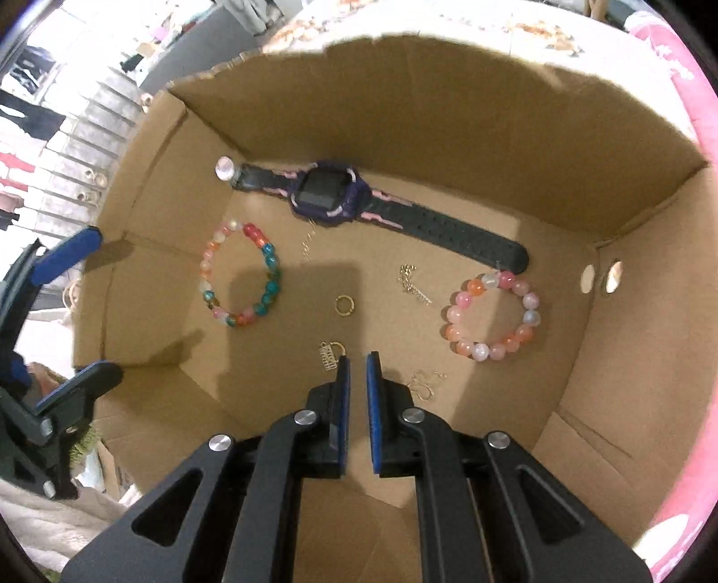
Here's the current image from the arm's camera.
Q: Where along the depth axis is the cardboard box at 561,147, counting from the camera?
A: 0.085 m.
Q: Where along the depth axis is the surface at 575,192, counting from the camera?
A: 0.105 m.
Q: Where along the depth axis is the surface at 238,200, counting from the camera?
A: 0.218 m.
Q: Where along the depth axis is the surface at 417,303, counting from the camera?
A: 0.162 m.
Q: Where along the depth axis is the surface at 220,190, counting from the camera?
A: 0.209 m.
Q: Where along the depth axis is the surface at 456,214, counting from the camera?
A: 0.161 m.
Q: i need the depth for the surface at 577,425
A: 0.090 m.
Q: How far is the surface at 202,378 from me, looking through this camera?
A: 0.207 m.
